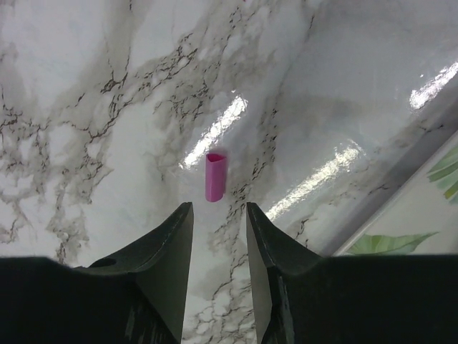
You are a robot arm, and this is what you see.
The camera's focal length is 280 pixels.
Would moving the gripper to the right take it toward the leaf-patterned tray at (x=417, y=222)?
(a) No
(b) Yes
b
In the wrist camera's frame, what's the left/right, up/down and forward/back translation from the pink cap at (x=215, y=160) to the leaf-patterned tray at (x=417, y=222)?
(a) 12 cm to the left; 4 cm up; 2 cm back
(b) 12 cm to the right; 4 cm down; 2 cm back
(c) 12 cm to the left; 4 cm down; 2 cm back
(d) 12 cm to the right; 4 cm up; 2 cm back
b
